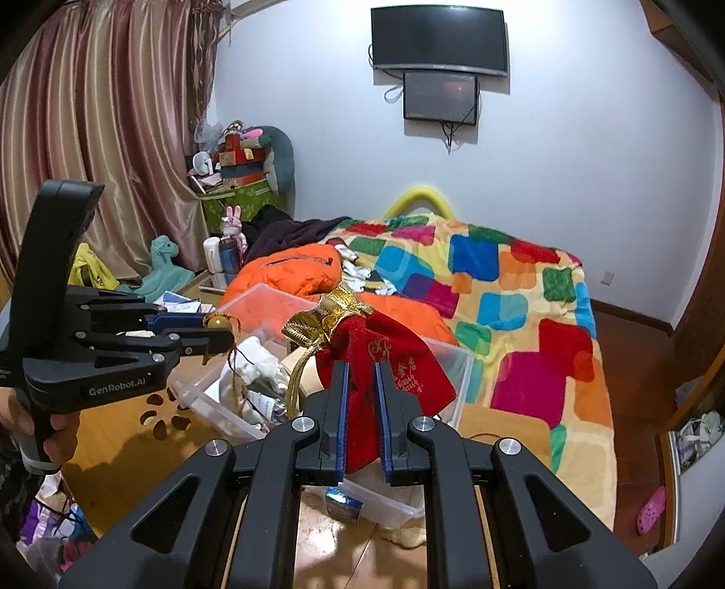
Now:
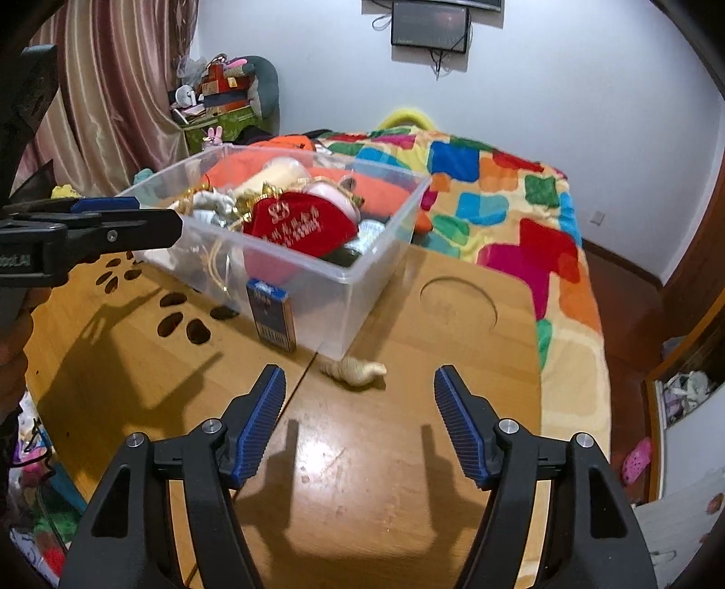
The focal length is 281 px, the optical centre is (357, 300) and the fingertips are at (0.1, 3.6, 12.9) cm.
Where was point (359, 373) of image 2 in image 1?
[414, 541]
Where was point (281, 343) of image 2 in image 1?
[349, 520]
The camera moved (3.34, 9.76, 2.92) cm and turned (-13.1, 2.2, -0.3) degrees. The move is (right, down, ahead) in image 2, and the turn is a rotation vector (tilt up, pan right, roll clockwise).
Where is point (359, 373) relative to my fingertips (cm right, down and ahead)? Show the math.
Match in image 1: (414, 541)
Lens distortion: too large to triangulate
Estimated depth ~ 15.3 cm
Right of the camera = (x - centre x) * depth / focal length = (359 - 357) * 15.3 / 281 = 0.1 cm
Down from the camera = (y - centre y) * depth / focal length = (373 - 300) * 15.3 / 281 = 4.0 cm
Offset = (right, down, depth) - fingertips = (0.1, 4.0, 15.3) - (0.1, 3.6, 12.9) = (0.0, 0.4, 2.4) cm
Is that point where the fingertips would close? no
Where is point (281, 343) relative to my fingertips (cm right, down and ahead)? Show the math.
Match in image 1: (349, 520)
Lens distortion: too large to triangulate
Estimated depth ~ 16.8 cm
Right of the camera ~ -4.7 cm
Down from the camera ~ 2.6 cm
Offset = (right, down, depth) - fingertips = (-4.7, 2.6, 16.8) - (0.1, 3.6, 12.9) = (-4.8, -1.0, 3.9) cm
Is that point where the fingertips would close? no
